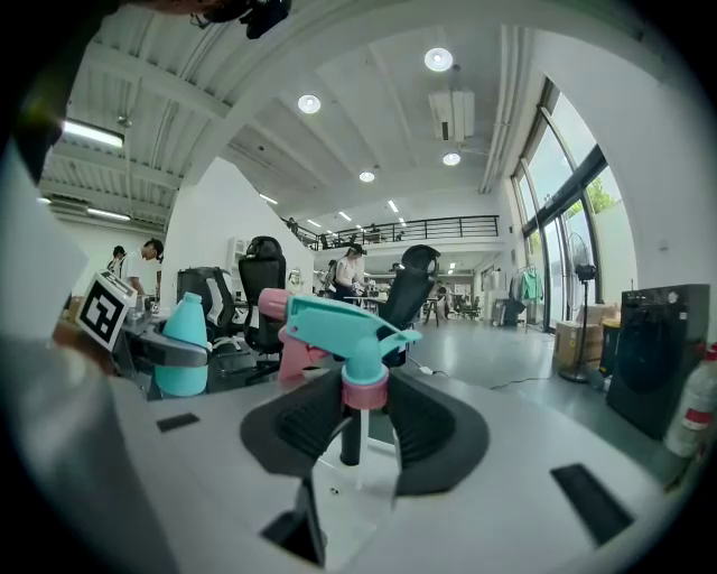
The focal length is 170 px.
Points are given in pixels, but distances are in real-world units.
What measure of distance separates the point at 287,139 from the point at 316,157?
1.115m

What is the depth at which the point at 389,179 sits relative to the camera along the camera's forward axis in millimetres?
5523

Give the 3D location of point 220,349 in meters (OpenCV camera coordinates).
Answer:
(-1.874, 0.824, 1.750)

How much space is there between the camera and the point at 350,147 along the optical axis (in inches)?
171.90

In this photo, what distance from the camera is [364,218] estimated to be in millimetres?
6590

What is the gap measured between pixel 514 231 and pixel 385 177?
14.839 ft

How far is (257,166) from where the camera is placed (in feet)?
14.530

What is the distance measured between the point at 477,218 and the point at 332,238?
5.600 m

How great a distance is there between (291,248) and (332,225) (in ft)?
9.292

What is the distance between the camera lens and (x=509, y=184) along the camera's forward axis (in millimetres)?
3487

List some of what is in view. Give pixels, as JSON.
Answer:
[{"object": "dip tube", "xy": [356, 443]}, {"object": "pink collar", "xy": [366, 394]}]

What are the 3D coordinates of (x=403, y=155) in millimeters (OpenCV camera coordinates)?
(1261, -4150, 4550)

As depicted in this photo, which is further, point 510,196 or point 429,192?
point 429,192

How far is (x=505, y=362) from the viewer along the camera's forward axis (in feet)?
5.449

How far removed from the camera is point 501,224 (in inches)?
166.28

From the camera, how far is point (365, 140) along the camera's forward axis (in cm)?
408.9

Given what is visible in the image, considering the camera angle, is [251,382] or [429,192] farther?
[429,192]

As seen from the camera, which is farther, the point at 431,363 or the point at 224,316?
the point at 431,363
